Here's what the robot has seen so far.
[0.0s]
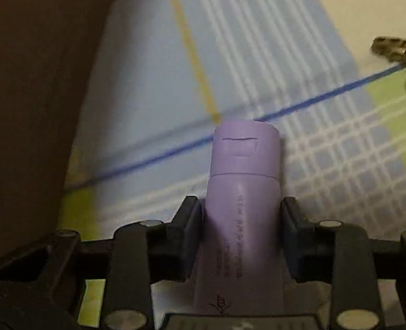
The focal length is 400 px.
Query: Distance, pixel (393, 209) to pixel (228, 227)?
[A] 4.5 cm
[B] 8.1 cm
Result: B
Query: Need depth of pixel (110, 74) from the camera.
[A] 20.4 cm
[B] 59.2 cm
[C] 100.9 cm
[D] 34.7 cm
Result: A
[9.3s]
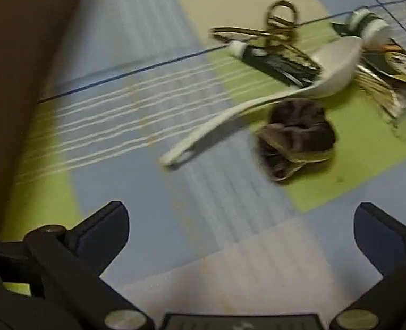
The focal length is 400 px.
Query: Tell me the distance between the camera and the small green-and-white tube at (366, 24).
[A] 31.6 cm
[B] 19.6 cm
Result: A
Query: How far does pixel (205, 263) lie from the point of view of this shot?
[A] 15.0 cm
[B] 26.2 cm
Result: B
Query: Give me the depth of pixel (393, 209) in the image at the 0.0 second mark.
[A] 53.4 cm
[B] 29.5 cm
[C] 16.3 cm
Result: C
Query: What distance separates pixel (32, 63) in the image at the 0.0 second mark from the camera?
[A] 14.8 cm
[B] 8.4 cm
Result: A
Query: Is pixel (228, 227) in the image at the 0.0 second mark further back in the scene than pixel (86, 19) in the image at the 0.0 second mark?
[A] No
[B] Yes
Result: A
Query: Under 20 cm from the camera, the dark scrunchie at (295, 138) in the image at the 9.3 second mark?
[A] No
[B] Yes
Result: A
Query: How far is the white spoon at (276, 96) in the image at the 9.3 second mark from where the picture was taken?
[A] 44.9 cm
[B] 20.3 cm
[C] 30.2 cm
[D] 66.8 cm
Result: C
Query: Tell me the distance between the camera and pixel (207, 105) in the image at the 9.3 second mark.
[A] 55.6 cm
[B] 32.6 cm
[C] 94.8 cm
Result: B
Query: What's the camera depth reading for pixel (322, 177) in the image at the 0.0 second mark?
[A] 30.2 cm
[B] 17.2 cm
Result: B
